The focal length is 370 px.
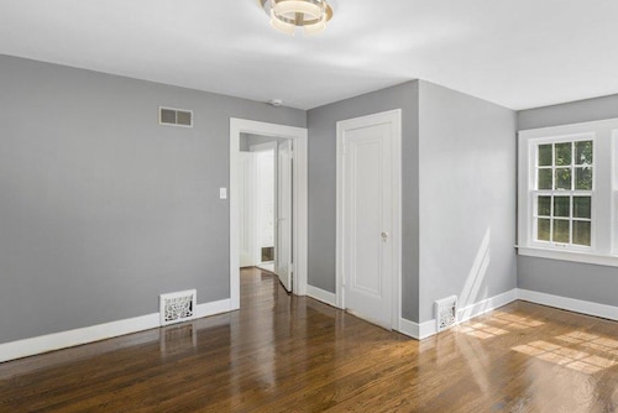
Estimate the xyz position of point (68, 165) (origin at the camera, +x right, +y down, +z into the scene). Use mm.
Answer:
(-2121, -374, 3457)

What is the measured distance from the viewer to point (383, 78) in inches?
139

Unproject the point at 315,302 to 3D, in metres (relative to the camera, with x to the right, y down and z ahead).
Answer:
(0.10, 1.20, 4.73)

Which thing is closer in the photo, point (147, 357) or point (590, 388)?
point (590, 388)

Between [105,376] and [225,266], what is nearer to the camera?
[105,376]

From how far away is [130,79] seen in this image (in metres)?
3.73

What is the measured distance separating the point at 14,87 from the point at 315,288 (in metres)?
3.66

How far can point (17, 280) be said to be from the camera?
10.7ft

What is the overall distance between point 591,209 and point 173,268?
4.74m

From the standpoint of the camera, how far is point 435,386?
266 cm

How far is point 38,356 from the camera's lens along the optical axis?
10.8 feet

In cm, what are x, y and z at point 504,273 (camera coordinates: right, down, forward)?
(251, 86, 463)

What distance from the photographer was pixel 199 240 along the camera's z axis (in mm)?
4180

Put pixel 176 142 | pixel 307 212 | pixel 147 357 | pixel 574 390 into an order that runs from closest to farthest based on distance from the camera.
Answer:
pixel 574 390 < pixel 147 357 < pixel 176 142 < pixel 307 212

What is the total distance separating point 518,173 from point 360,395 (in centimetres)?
372

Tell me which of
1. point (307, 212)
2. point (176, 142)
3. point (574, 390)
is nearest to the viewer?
point (574, 390)

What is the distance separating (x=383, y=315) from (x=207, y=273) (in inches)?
77.9

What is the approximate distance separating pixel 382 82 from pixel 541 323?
10.1 ft

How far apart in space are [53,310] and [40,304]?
0.12 metres

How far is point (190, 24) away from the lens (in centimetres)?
250

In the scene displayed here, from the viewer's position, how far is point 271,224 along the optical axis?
700cm

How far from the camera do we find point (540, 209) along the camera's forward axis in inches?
183

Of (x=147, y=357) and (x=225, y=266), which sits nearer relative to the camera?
(x=147, y=357)
